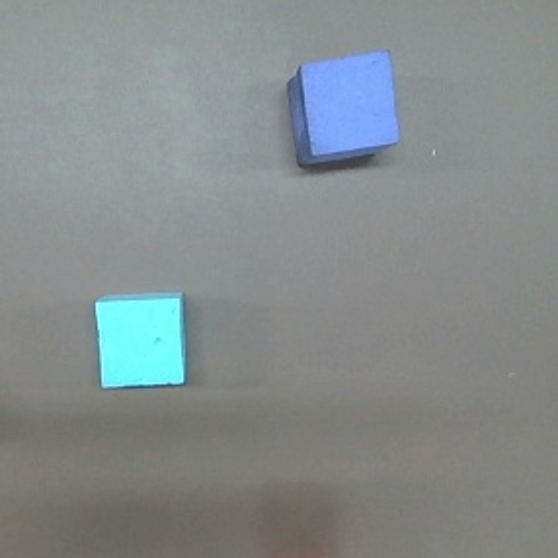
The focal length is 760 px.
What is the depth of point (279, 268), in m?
0.568
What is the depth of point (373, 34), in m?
0.537
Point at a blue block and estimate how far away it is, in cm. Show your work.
Pixel: (342, 100)
Edge pixels: (336, 60), (350, 156)
Size in pixels = sqrt((350 - 336)^2 + (156 - 60)^2) = 97 px
Real size ≈ 6.2 cm
Distance from the camera = focal length * real size / size in pixels = 760 * 6.2 / 97 = 48.6 cm
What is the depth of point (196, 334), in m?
0.577
